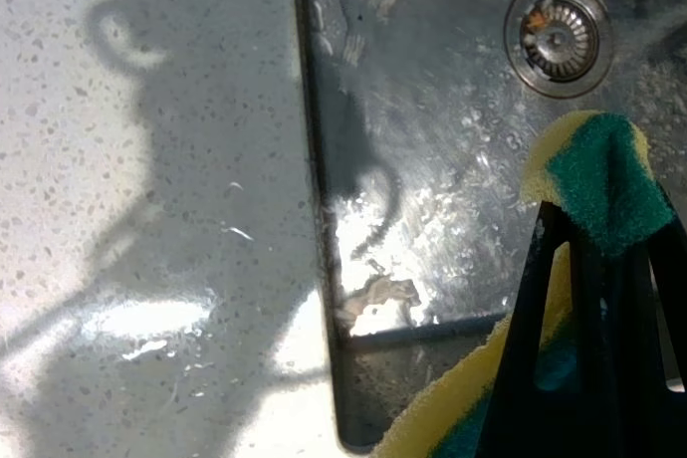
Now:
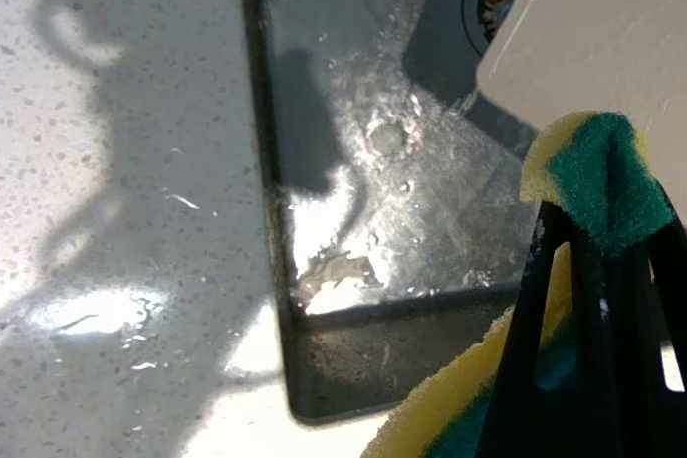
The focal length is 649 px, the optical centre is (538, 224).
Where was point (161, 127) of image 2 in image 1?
[221, 163]
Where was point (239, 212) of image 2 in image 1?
[293, 244]
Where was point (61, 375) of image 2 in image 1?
[125, 403]
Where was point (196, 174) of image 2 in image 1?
[253, 208]
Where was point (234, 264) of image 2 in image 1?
[288, 294]
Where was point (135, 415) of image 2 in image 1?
[193, 442]
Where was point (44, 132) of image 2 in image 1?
[113, 169]
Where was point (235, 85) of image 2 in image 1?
[290, 120]
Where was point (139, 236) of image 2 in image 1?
[199, 268]
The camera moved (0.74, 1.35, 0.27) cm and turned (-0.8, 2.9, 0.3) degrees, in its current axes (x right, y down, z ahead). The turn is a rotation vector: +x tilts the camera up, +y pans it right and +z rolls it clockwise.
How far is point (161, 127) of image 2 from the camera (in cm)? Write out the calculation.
Same point in image 1: (221, 163)
Lens distortion: small
With the camera's turn undone = (221, 163) rotated by (0.8, -2.9, -0.3) degrees = (178, 154)
Shift in y = 154 - 127 = 27 px
Pixels from centre = 154 - 224 = -70 px
Depth = (focal length * move down - pixels from centre * move ahead) / shift = (649 * 1.35 - (-70) * 0.27) / 27 = (876.15 - (-18.9)) / 27 = 895.05 / 27 = 33.1 cm
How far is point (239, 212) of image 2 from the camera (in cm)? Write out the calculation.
Same point in image 1: (293, 244)
Lens distortion: small
With the camera's turn undone = (293, 244) rotated by (0.8, -2.9, -0.3) degrees = (255, 237)
Shift in y = 237 - 212 = 25 px
Pixels from centre = 237 - 224 = 13 px
Depth = (focal length * move down - pixels from centre * move ahead) / shift = (649 * 1.35 - 13 * 0.27) / 25 = (876.15 - 3.51) / 25 = 872.64 / 25 = 34.9 cm
